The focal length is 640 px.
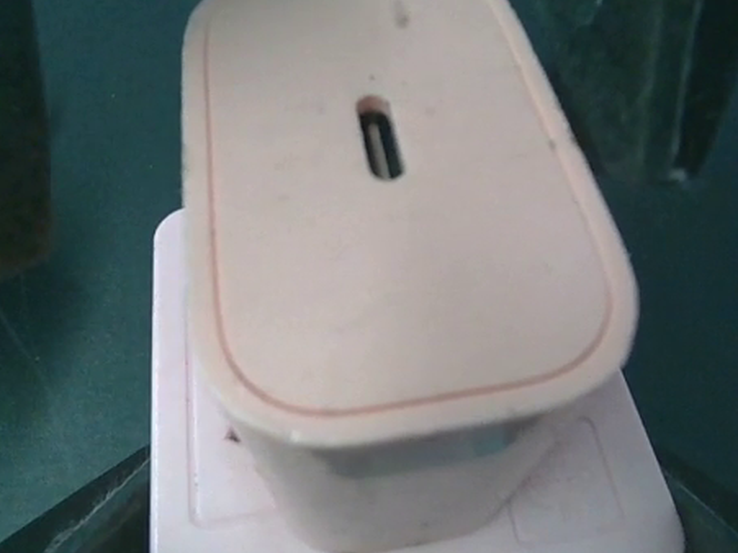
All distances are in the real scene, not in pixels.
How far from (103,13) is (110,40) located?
1.7 centimetres

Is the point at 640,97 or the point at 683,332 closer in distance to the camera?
the point at 640,97

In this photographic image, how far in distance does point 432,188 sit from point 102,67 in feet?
0.755

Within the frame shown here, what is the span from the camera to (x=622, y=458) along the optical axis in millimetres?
77

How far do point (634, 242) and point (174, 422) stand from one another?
159 mm

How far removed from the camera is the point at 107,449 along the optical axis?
0.167m

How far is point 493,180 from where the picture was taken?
4.5cm

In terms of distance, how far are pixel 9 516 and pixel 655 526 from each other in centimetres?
15.2

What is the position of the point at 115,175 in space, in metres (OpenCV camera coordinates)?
(-0.083, -0.033, 0.211)

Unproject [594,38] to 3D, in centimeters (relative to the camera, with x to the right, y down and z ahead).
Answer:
(2.0, -2.1, 5.5)

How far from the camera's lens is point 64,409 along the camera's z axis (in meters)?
0.172

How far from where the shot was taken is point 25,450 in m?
0.167

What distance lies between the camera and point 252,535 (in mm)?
71

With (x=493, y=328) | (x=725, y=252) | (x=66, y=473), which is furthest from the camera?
(x=725, y=252)

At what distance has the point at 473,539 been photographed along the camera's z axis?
2.80 inches

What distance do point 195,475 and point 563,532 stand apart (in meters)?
0.042

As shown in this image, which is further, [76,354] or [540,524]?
[76,354]

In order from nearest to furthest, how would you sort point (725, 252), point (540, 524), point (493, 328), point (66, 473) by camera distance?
1. point (493, 328)
2. point (540, 524)
3. point (66, 473)
4. point (725, 252)

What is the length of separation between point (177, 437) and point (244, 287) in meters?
0.039

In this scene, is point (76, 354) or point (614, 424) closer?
point (614, 424)

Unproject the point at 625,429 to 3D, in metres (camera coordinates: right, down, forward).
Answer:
(0.032, 0.019, 0.080)

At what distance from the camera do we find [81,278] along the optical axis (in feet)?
0.630

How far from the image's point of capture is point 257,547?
0.070 metres
